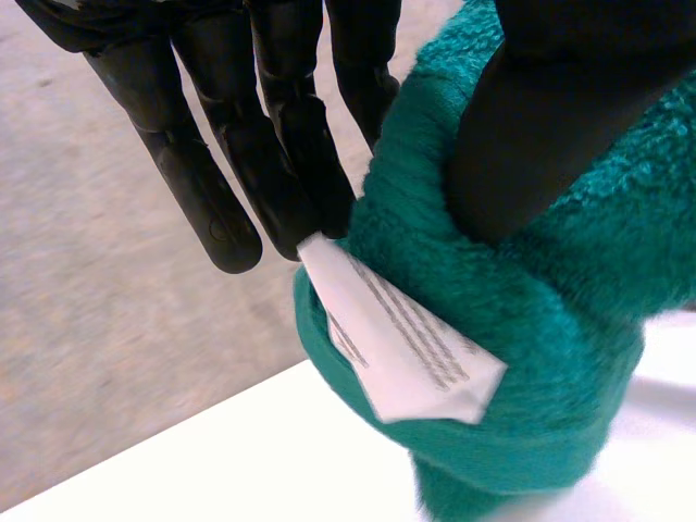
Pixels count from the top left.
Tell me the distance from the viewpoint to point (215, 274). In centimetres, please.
64.1cm

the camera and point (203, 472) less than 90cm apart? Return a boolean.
True

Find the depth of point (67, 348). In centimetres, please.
55.8cm

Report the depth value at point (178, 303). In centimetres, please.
62.0cm

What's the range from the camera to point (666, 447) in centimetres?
34.1cm

